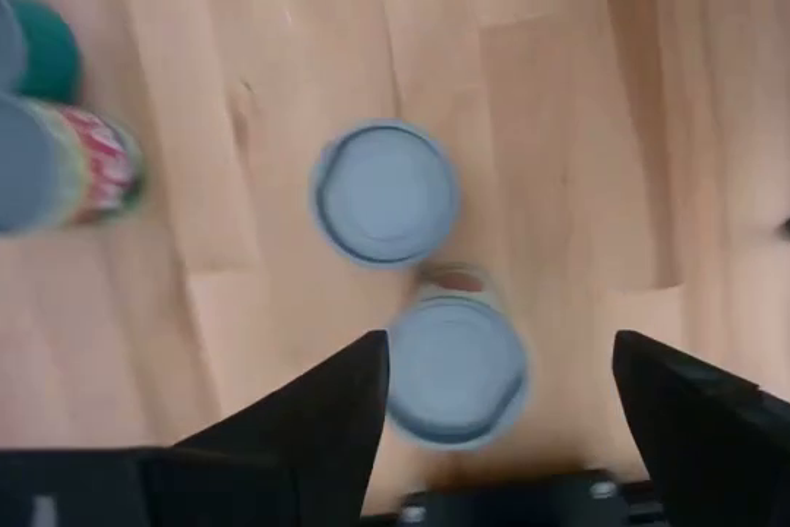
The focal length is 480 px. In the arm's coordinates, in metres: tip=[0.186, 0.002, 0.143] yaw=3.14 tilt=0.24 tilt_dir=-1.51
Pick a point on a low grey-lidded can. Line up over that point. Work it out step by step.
Low grey-lidded can: pixel (458, 381)
Spot straight below the gripper: (486, 265)
Offset right in the image ≈ -0.014 m
Offset up in the image ≈ -0.036 m
Image right, in the arm's axes = (cos(yaw), sin(yaw)) = (cos(3.14), sin(3.14)) = (-1.000, 0.002)
Image up, in the arm's axes = (-sin(yaw), cos(yaw)) = (-0.002, -1.000)
Move = offset right * image right + offset up * image up = -0.014 * (-1.000, 0.002) + (-0.036) * (-0.002, -1.000) = (0.014, 0.036) m
Goal = tip + move = (0.186, 0.002) + (0.014, 0.036) = (0.200, 0.038) m
Distance to move = sqrt(0.014^2 + 0.036^2) = 0.039 m
Lined up before moving (within 0.02 m)? 0.039 >= 0.02, so no
